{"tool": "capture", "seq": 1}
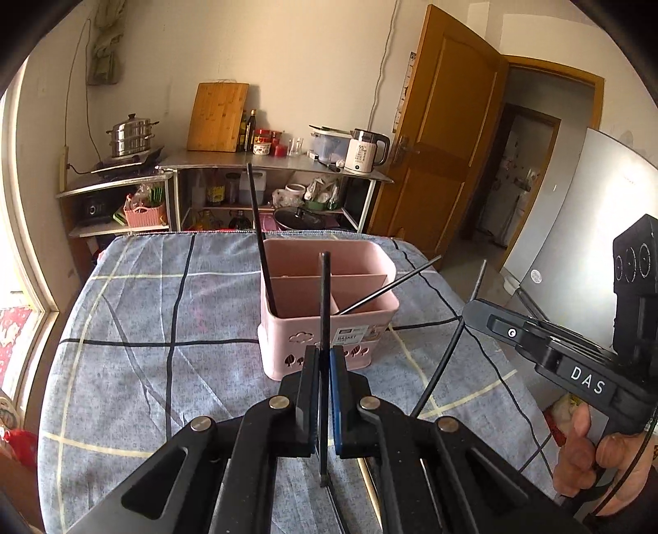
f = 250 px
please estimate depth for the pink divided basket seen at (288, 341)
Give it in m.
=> The pink divided basket seen at (288, 341) appears at a camera distance of 0.255 metres.
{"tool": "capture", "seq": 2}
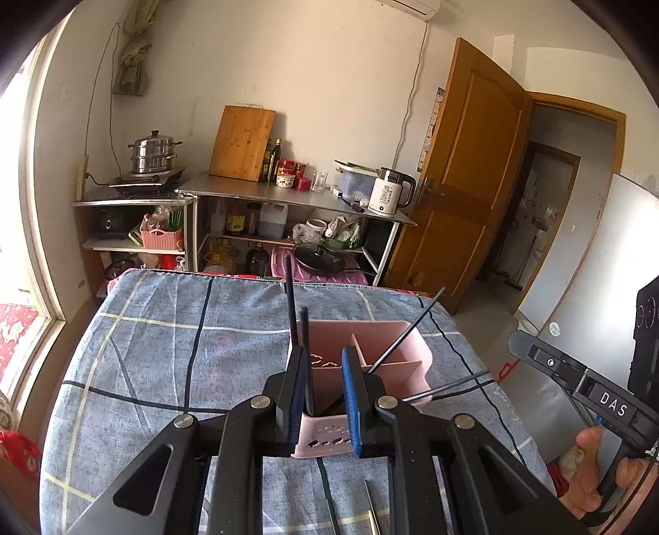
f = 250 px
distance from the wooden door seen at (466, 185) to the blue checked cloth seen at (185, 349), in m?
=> distance from the wooden door seen at (466, 185) to the blue checked cloth seen at (185, 349) is roughly 1.610 metres
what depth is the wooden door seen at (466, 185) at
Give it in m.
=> Looking through the camera, the wooden door seen at (466, 185) is about 1.295 metres away.
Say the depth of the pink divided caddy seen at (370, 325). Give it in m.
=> The distance between the lens and the pink divided caddy seen at (370, 325) is 0.280 metres.
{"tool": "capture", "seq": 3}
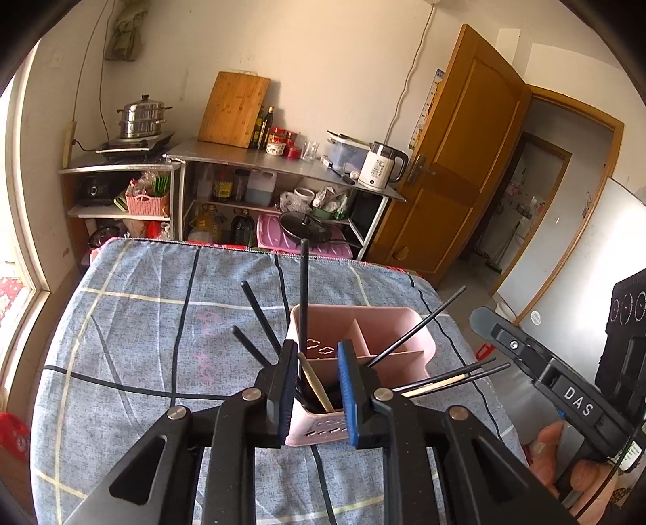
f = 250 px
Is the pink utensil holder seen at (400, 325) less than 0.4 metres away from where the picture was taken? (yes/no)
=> Yes.
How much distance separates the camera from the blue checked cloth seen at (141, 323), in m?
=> The camera is separated from the blue checked cloth seen at (141, 323) by 0.287 metres.
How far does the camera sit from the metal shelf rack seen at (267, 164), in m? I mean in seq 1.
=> Seen from the camera, the metal shelf rack seen at (267, 164) lies at a depth of 1.089 metres.
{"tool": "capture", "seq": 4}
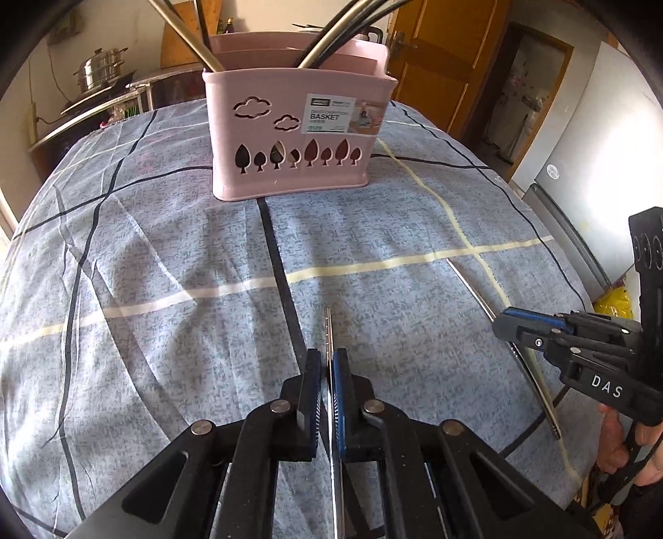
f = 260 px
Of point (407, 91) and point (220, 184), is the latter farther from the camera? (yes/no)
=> No.
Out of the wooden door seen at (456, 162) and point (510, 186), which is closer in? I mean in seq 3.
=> When the wooden door seen at (456, 162) and point (510, 186) are compared by distance to the camera, the closer is the wooden door seen at (456, 162).
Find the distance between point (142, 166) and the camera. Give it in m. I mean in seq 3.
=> In camera coordinates, point (142, 166) has a depth of 0.768 metres.
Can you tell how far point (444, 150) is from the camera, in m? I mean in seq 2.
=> Point (444, 150) is at a depth of 1.153 metres.
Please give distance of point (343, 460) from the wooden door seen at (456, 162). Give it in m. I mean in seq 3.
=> Between point (343, 460) and the wooden door seen at (456, 162), the distance is 1.577 metres.
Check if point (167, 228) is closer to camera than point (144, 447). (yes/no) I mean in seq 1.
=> No.
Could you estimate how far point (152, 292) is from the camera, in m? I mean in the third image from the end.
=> The distance between the lens and point (152, 292) is 0.407 metres.
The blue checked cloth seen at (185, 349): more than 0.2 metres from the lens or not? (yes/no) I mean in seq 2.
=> Yes.
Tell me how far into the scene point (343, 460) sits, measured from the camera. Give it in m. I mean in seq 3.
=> The z-distance from the camera to point (343, 460) is 0.238 metres.
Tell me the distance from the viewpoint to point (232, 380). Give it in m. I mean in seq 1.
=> Point (232, 380) sits 0.274 metres from the camera.
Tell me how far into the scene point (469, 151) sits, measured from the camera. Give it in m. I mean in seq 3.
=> From the lens, point (469, 151) is about 1.172 metres away.
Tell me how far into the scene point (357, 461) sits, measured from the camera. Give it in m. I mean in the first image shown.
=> The picture puts point (357, 461) at a depth of 0.227 metres.
